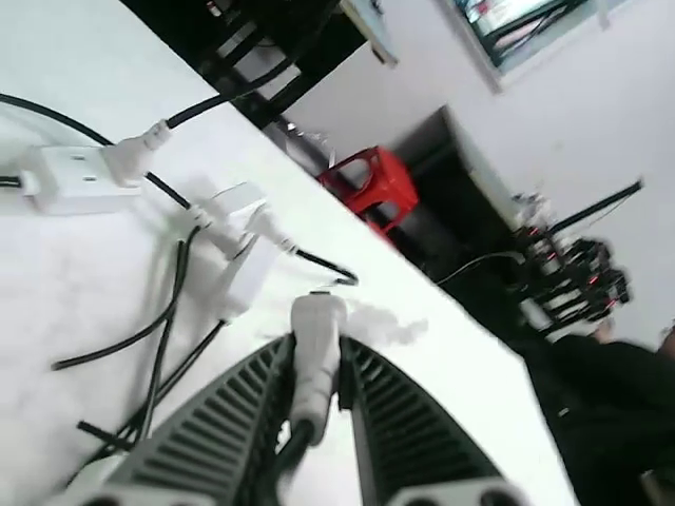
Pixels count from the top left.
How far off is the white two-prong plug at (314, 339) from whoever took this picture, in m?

Close to 0.12 metres.

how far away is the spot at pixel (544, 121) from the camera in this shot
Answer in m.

That's 2.19 metres.

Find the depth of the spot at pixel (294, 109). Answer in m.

Roughly 2.14 metres from the viewpoint.

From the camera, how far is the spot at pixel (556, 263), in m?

I'd say 2.01 metres.

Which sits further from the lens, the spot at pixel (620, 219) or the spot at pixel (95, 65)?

The spot at pixel (620, 219) is more distant.

